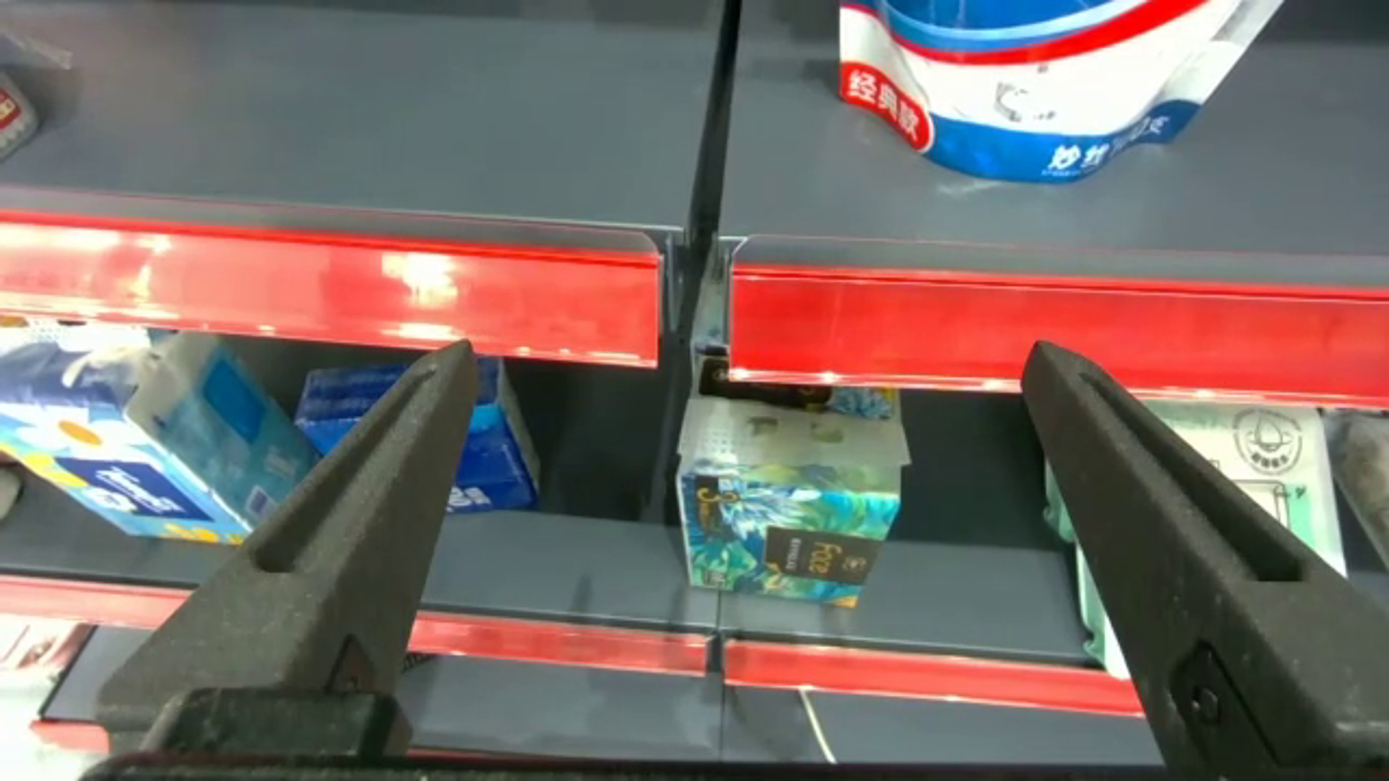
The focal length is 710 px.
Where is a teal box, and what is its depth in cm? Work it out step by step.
Position in the image: (788, 469)
Opposite edges: (680, 503), (900, 498)
Span in pixels = √((900 - 680)² + (503 - 498)²) = 220 px
True span ≈ 13.0 cm
Distance = focal length · true span / span in pixels = 710 · 13.0 / 220 = 42.0 cm
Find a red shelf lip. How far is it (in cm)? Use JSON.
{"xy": [773, 664], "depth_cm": 55.9}
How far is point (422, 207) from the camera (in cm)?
24.3
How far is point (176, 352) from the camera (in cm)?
47.4
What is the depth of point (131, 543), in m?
0.621
